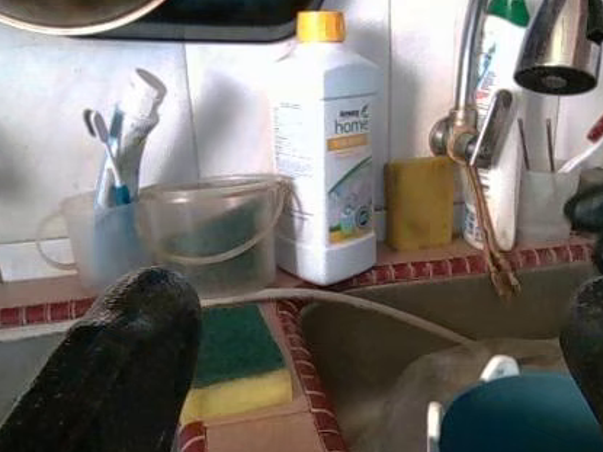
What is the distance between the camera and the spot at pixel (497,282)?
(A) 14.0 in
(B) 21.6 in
B

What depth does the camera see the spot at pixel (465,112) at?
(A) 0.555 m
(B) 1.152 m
A

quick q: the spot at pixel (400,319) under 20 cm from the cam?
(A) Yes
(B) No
B

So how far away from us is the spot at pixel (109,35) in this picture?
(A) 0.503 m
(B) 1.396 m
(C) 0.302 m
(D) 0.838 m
A

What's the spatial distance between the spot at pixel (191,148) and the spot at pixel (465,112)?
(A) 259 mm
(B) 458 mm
A

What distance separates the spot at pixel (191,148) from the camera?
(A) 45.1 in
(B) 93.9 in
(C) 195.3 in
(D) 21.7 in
D

